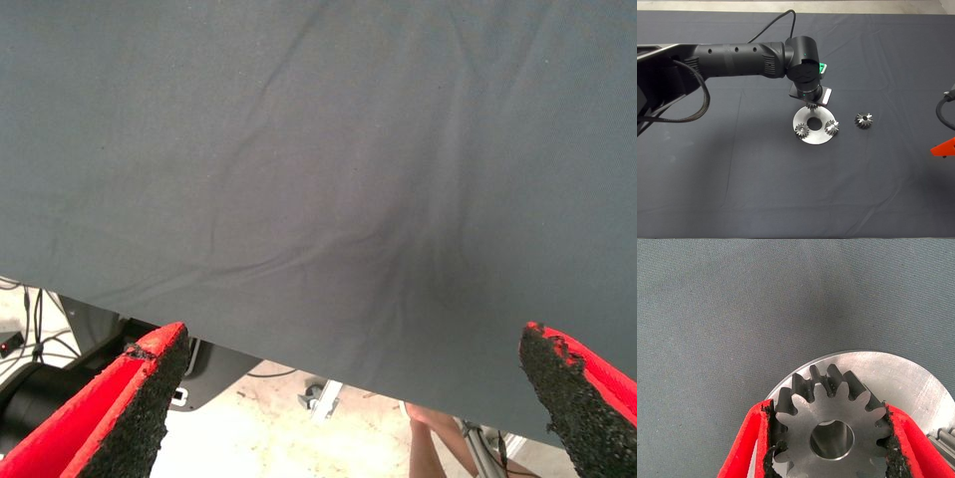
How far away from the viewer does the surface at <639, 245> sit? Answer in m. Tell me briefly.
0.127 m or so.
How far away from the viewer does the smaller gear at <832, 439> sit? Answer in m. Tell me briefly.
0.092 m or so.
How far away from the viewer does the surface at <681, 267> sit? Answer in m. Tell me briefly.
0.131 m or so.
